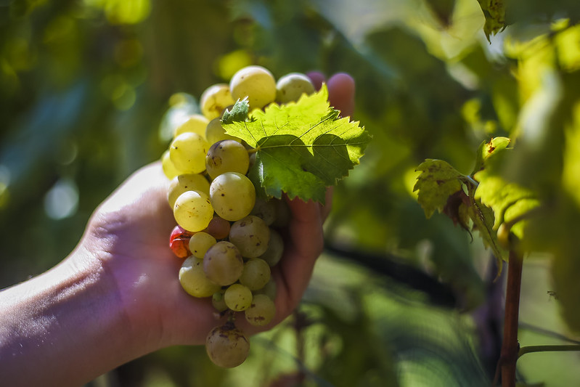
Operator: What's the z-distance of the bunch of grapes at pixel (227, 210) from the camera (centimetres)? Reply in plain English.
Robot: Looking through the camera, the bunch of grapes at pixel (227, 210) is about 24.9 cm away.
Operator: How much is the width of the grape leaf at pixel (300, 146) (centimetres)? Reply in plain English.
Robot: The width of the grape leaf at pixel (300, 146) is 5.5 cm.
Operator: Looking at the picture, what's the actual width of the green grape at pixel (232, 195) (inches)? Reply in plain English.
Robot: The green grape at pixel (232, 195) has a width of 0.7 in.
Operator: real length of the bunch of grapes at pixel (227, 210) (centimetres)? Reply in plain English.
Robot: Based on the photo, the length of the bunch of grapes at pixel (227, 210) is estimated at 12.0 cm.
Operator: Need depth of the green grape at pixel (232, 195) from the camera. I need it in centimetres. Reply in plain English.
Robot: In this image, the depth of the green grape at pixel (232, 195) is roughly 24.5 cm.
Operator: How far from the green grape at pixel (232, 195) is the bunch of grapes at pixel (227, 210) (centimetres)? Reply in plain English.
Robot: Taking depth into account, the bunch of grapes at pixel (227, 210) and the green grape at pixel (232, 195) are 0.7 cm apart.
